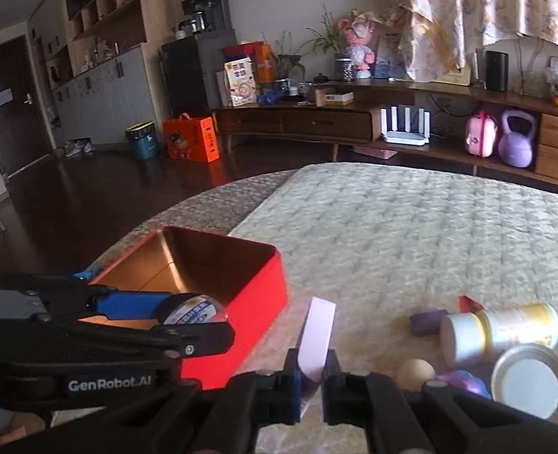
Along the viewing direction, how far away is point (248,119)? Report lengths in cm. approx. 223.1 cm
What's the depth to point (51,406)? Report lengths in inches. approx. 3.7 in
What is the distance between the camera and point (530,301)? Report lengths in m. approx. 0.306 m
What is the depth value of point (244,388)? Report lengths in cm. approx. 8.2 cm
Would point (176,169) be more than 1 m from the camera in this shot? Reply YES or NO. YES
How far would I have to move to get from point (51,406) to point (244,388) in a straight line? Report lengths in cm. approx. 7.5 cm
